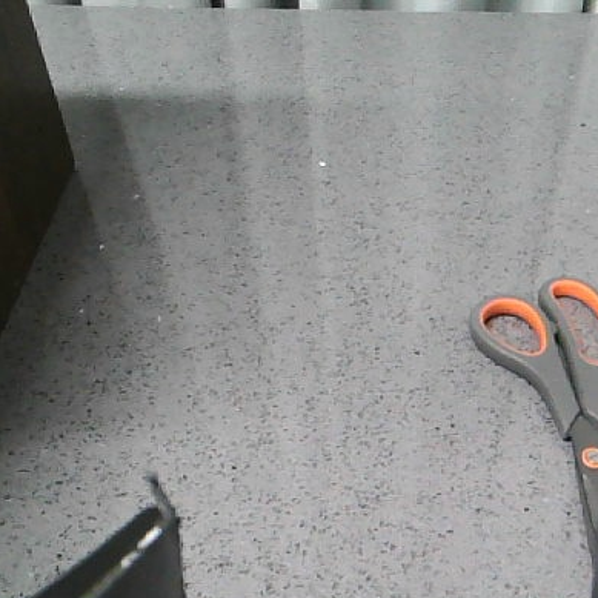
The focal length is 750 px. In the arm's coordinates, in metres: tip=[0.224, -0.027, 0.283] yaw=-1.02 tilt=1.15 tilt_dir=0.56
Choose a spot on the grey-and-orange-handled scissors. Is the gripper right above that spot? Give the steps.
Grey-and-orange-handled scissors: at (574, 383)
Spot straight below the gripper: below the image
Gap right in the image ≈ 0.082 m
Gap up in the image ≈ 0.183 m
Image right, in the arm's axes = (cos(yaw), sin(yaw)) = (cos(-1.02), sin(-1.02)) = (0.523, -0.852)
Image up, in the arm's axes = (-sin(yaw), cos(yaw)) = (0.852, 0.523)
Move = gap right × image right + gap up × image up = 0.082 × (0.523, -0.852) + 0.183 × (0.852, 0.523) = (0.199, 0.026) m
Goal = tip + move = (0.224, -0.027) + (0.199, 0.026) = (0.423, -0.001) m
Length of the move = √(0.199² + 0.026²) = 0.201 m
Lined up (within 0.02 m)? 0.201 ≥ 0.02, so no
